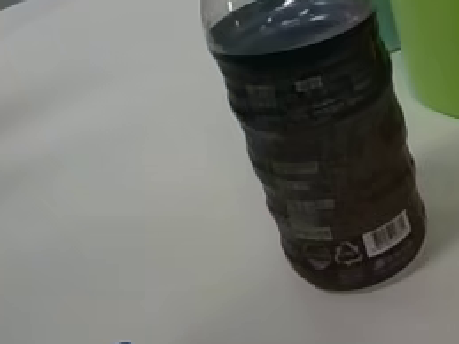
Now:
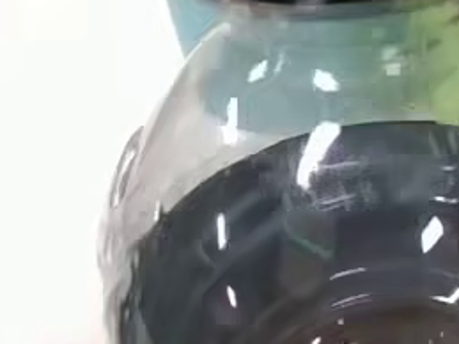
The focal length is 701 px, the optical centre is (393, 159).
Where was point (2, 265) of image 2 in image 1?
[156, 141]
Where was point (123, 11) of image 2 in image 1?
hidden
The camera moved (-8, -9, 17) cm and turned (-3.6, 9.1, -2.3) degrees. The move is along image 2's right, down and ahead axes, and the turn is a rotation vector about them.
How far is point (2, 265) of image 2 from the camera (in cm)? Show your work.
Match in image 1: (156, 141)
Lens distortion: too large to triangulate
Estimated depth ≈ 26.9 cm
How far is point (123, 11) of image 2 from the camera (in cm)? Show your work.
Match in image 1: hidden, so can't triangulate
Estimated depth ≈ 45.2 cm
